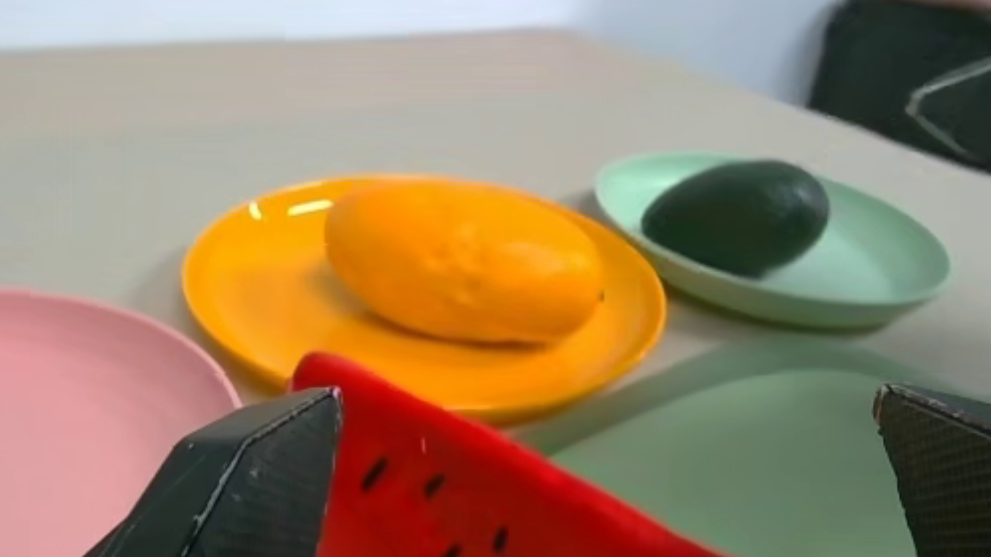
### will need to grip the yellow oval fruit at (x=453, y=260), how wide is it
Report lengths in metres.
roughly 0.06 metres

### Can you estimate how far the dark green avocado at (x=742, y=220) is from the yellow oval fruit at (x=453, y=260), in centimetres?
roughly 17 centimetres

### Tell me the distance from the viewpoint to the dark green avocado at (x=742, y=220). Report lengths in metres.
roughly 0.38 metres

